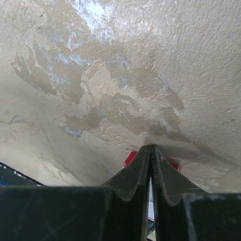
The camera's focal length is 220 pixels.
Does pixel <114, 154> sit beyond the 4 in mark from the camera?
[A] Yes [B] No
A
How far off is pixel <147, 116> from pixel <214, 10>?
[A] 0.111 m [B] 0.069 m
B
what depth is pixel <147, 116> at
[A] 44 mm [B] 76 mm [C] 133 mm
C
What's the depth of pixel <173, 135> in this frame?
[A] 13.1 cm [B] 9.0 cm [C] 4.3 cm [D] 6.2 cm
A
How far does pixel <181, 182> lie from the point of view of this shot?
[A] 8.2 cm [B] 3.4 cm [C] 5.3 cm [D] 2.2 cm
A
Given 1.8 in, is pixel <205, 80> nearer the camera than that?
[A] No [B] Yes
A
